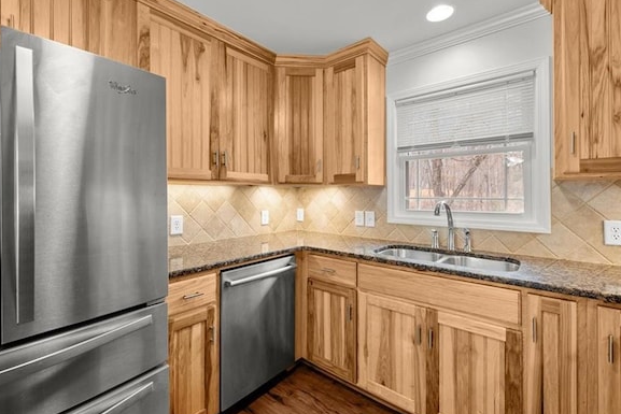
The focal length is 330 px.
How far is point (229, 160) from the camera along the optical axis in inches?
87.4

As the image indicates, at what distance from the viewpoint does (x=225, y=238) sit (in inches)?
101

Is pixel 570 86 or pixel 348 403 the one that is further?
pixel 348 403

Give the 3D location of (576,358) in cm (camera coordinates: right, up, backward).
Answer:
(107, -61, -133)

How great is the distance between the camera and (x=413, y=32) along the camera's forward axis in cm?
219

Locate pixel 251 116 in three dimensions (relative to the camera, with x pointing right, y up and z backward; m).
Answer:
(-0.43, 0.65, -2.38)

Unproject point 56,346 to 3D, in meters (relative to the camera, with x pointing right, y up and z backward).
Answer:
(-0.80, -0.44, -1.04)

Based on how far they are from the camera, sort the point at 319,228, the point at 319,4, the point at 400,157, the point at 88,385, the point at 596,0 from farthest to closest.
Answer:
the point at 319,228, the point at 400,157, the point at 319,4, the point at 596,0, the point at 88,385

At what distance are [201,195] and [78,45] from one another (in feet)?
3.77

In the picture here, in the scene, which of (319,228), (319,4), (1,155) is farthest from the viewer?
(319,228)

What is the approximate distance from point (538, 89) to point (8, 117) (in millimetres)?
2397

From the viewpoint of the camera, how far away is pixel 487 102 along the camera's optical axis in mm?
2110

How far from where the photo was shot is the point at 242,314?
1943 mm

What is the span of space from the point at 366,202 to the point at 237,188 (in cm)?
106

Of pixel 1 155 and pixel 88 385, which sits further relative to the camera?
pixel 88 385

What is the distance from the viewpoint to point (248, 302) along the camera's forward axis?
1974 millimetres

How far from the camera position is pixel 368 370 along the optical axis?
202 centimetres

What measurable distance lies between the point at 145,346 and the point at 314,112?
76.3 inches

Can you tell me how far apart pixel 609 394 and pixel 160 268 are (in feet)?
6.00

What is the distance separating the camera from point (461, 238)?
2.20 metres

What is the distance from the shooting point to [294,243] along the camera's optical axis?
8.02 feet

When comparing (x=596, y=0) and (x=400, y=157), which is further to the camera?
(x=400, y=157)

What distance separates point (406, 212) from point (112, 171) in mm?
1950
